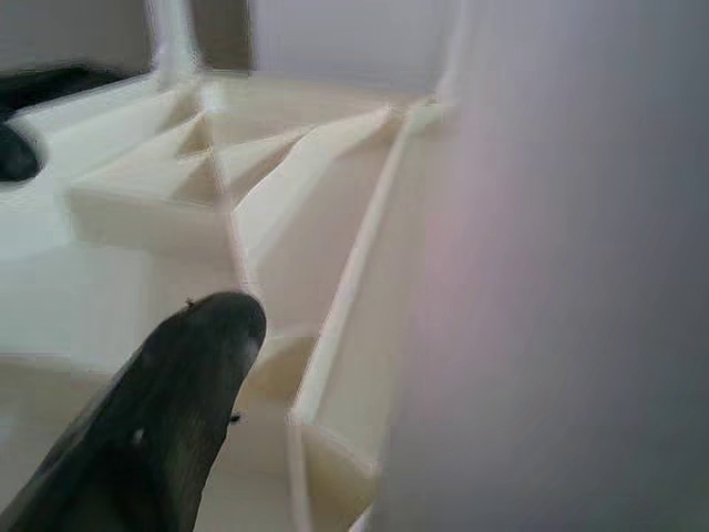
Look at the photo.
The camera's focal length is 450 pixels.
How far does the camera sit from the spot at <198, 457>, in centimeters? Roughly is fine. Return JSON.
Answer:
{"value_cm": 7}
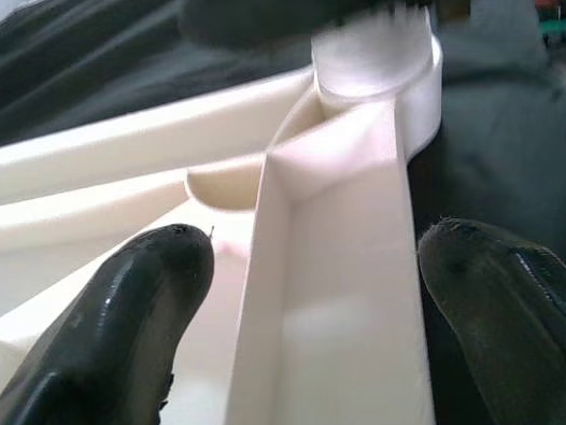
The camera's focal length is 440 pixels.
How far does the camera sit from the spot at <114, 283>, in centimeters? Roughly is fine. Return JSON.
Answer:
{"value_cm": 7}
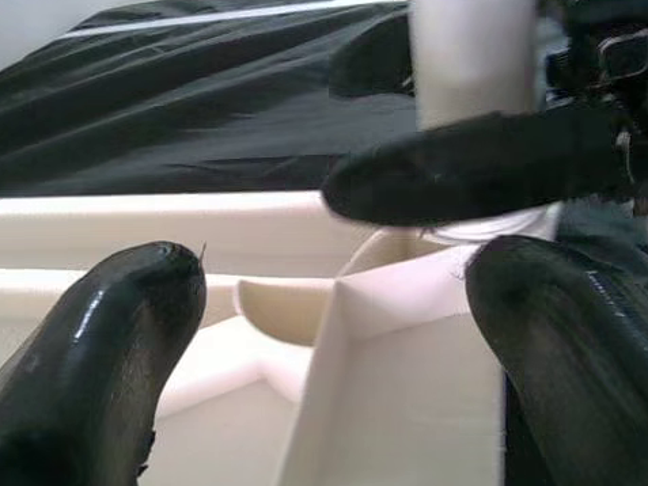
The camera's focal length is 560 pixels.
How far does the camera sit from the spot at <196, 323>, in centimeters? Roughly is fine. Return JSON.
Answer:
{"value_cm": 10}
